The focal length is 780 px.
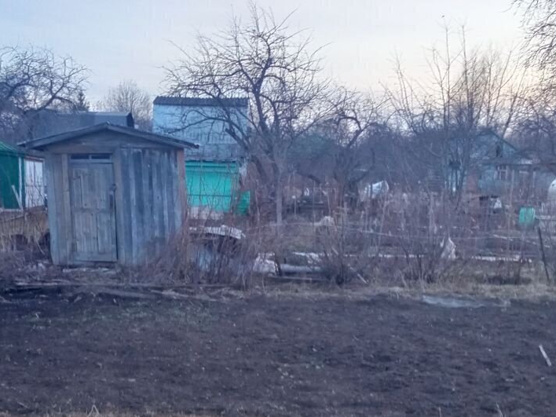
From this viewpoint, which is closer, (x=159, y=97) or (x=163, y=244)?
(x=163, y=244)

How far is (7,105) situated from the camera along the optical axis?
127 ft

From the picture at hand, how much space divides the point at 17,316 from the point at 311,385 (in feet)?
13.5

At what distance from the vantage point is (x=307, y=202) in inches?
555

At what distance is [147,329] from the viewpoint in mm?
8171

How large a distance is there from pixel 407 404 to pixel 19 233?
7.76 m

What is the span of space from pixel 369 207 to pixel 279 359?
541 centimetres

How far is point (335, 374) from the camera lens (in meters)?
6.66

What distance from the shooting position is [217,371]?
663 cm

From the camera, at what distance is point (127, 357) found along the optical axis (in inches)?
275

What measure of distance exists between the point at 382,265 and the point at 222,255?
2.47m

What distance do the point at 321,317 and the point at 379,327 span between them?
747 mm

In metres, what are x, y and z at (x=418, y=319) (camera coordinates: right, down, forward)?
(1.59, 1.26, 9.13)

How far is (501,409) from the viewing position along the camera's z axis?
19.1 ft

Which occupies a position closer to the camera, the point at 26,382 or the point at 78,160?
the point at 26,382

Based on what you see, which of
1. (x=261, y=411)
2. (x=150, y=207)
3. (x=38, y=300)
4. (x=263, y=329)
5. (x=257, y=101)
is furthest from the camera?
(x=257, y=101)

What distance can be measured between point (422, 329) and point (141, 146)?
17.3 ft

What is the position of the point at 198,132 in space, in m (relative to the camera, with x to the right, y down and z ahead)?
(-2.38, -2.28, 23.34)

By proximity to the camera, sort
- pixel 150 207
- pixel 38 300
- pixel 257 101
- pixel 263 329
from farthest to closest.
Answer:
pixel 257 101, pixel 150 207, pixel 38 300, pixel 263 329

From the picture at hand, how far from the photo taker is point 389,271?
11.9 meters

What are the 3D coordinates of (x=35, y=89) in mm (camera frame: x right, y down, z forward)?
(-12188, -6020, 38674)

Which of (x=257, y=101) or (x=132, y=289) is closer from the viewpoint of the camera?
(x=132, y=289)

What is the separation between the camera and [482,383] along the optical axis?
21.4 ft
